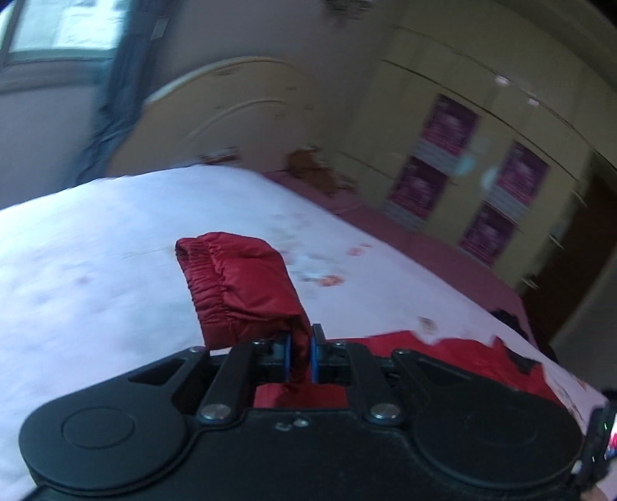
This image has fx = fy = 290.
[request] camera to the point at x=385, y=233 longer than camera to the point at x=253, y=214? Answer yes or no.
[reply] Yes
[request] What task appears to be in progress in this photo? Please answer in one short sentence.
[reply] The gripper appears to be handling a red garment on a bed, possibly to fold it.
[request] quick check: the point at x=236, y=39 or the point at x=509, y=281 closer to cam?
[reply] The point at x=236, y=39 is closest.
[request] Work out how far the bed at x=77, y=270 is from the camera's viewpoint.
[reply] Maybe 24.2 cm.
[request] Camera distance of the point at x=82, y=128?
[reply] The camera is 57.8 cm from the point at x=82, y=128.
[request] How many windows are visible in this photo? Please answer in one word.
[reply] One
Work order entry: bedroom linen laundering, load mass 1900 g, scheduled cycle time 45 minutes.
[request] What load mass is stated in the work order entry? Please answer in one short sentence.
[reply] The stated load mass is 1900 g.
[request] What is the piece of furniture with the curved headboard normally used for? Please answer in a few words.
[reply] Sleeping or resting.
